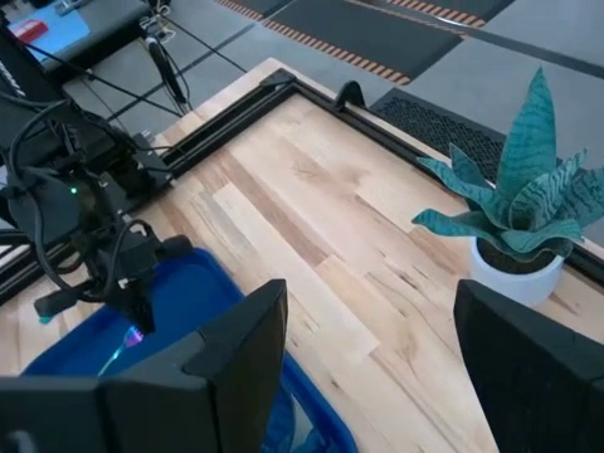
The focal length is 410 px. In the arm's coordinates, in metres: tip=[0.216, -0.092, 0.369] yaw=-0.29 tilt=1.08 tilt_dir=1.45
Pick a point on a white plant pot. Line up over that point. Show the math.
White plant pot: at (529, 288)
Spot straight below the gripper: below the image
Gap right in the image ~ 0.107 m
Gap up in the image ~ 0.183 m
Image right, in the arm's axes = (cos(yaw), sin(yaw)) = (cos(-0.29), sin(-0.29)) = (0.958, -0.286)
Image up, in the arm's axes = (-sin(yaw), cos(yaw)) = (0.286, 0.958)
Move = gap right * image right + gap up * image up = 0.107 * (0.958, -0.286) + 0.183 * (0.286, 0.958) = (0.155, 0.145) m
Target = tip + move = (0.216, -0.092) + (0.155, 0.145) = (0.371, 0.053) m
Length of the move = sqrt(0.155**2 + 0.145**2) = 0.212 m
Lined up before the move (within 0.02 m)? 0.212 >= 0.02, so no
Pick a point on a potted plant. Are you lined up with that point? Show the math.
Potted plant: at (526, 218)
Spot straight below the gripper: below the image
Gap right in the image ~ 0.109 m
Gap up in the image ~ 0.210 m
Image right, in the arm's axes = (cos(yaw), sin(yaw)) = (cos(-0.29), sin(-0.29)) = (0.958, -0.286)
Image up, in the arm's axes = (-sin(yaw), cos(yaw)) = (0.286, 0.958)
Move = gap right * image right + gap up * image up = 0.109 * (0.958, -0.286) + 0.210 * (0.286, 0.958) = (0.164, 0.170) m
Target = tip + move = (0.216, -0.092) + (0.164, 0.170) = (0.380, 0.078) m
Length of the move = sqrt(0.164**2 + 0.170**2) = 0.236 m
Lined up (within 0.02 m)? 0.236 >= 0.02, so no
